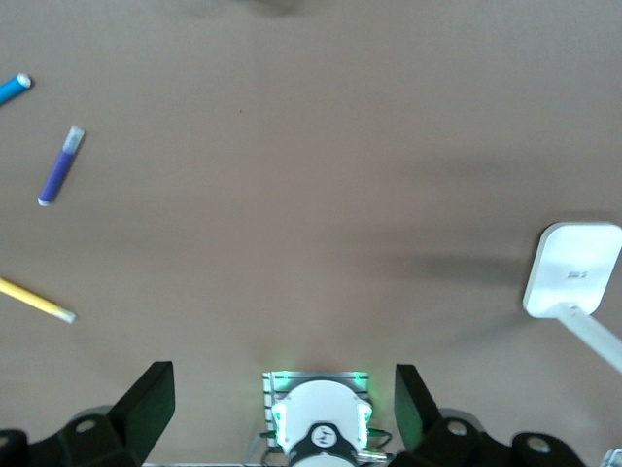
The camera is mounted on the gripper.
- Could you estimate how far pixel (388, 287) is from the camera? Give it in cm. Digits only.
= 62
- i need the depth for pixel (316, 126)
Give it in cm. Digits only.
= 51
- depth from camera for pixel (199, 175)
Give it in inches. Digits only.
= 21
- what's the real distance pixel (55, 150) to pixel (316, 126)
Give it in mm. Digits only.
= 368
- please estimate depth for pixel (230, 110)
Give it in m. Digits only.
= 0.50
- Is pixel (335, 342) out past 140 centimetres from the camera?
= no
